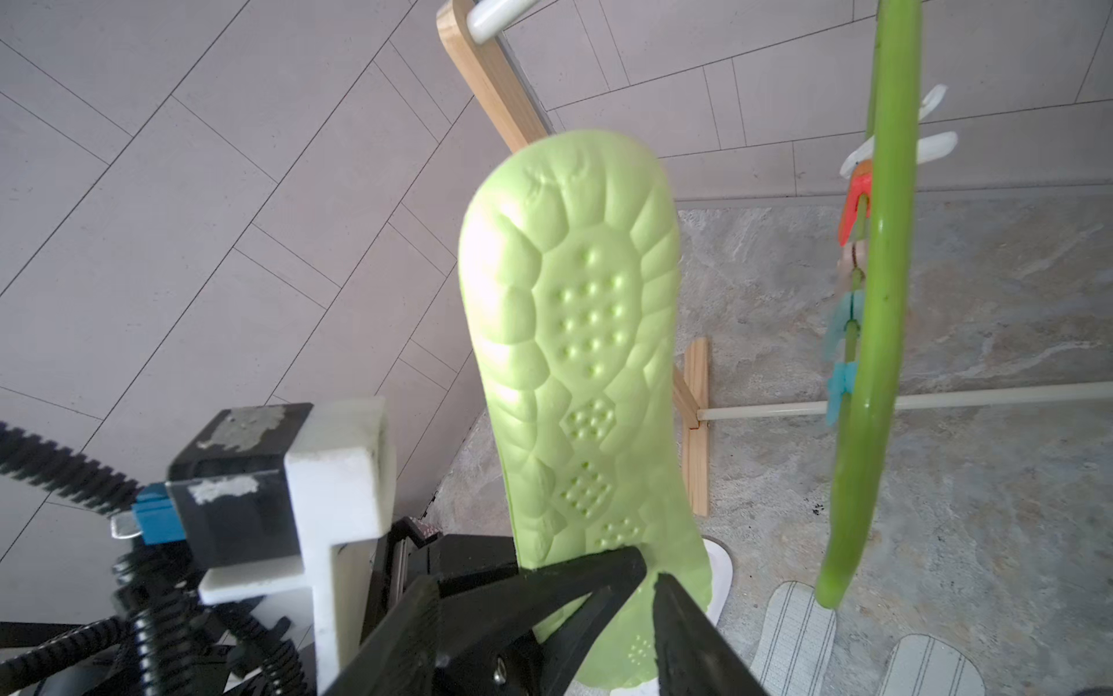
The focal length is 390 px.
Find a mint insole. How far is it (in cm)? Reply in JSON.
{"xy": [570, 235], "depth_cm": 9.8}
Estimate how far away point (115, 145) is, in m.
0.422
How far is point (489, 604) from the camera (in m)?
0.134
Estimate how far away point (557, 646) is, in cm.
14.9
